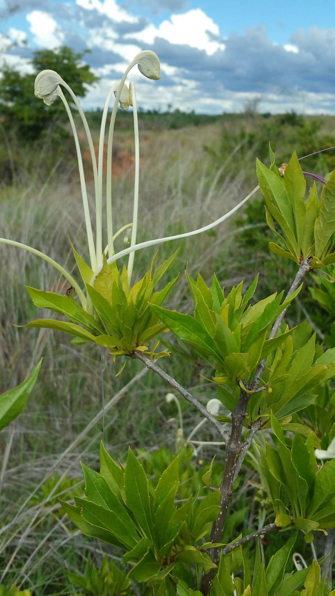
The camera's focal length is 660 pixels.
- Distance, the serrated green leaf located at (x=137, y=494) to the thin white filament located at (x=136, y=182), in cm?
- 19.6 centimetres
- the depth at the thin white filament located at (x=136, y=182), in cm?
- 43.3 centimetres
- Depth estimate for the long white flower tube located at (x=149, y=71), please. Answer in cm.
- 40.9 centimetres
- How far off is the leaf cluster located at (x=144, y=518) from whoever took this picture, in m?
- 0.378 metres
